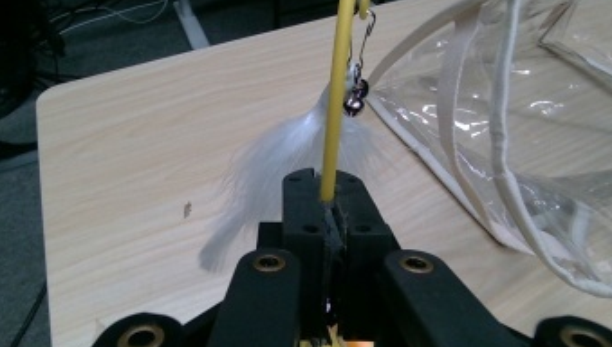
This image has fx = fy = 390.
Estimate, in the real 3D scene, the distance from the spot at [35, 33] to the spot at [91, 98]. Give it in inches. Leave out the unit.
57.3

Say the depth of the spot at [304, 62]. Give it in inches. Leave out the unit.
17.7

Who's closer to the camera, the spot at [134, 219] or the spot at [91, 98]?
spot at [134, 219]

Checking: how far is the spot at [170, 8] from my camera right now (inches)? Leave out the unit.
69.0

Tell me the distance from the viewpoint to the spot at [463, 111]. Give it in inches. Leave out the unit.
15.8

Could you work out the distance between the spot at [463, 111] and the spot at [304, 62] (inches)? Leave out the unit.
7.0

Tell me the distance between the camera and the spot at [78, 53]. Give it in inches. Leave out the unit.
60.1

